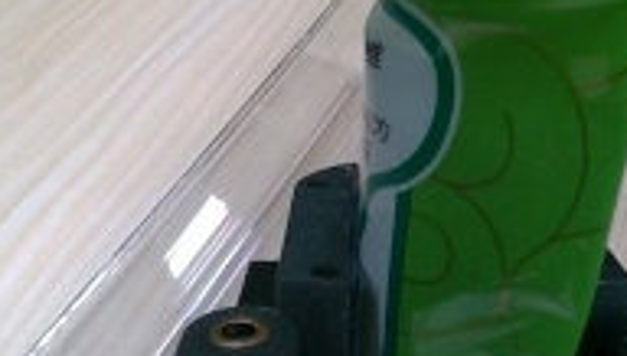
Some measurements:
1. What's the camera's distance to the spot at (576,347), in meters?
That's 0.073 m.
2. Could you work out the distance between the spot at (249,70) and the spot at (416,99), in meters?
Best guess: 0.339 m.
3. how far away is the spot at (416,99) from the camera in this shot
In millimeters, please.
Somewhere near 63 mm.
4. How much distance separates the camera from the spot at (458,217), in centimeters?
About 6.7 cm from the camera.
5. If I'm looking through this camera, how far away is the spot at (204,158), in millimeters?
Around 352 mm.
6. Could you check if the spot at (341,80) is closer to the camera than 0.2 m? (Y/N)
N
